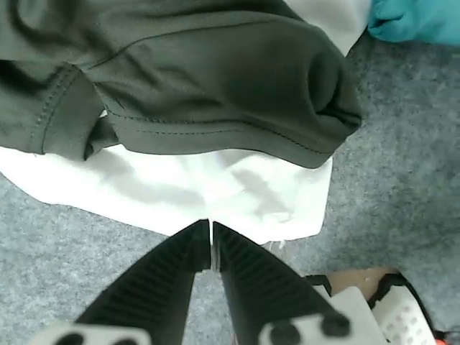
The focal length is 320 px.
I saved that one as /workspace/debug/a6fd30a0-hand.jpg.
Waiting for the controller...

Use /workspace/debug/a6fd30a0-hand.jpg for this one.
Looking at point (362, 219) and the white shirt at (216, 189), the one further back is point (362, 219).
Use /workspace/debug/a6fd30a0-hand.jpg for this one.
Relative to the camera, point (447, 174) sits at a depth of 20 cm.
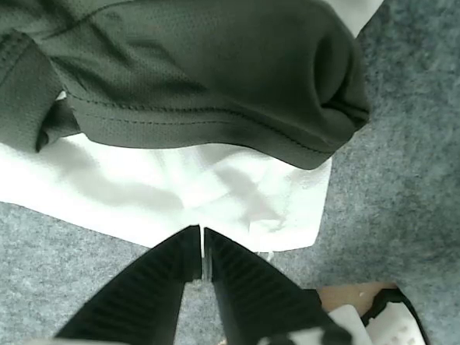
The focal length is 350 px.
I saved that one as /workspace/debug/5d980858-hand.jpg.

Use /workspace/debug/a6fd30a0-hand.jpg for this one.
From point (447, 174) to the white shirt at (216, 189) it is 14 cm.
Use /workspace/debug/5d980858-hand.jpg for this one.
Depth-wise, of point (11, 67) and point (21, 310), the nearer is point (11, 67).
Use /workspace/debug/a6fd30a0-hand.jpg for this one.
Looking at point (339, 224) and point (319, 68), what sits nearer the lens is point (319, 68).
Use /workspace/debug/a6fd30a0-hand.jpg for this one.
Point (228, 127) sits 16 cm from the camera.
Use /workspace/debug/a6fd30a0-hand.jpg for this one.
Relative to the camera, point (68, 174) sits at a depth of 15 cm.
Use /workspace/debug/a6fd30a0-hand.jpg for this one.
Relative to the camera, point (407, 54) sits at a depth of 17 cm.
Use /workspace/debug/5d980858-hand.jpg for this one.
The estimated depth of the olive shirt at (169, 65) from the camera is 13 cm.
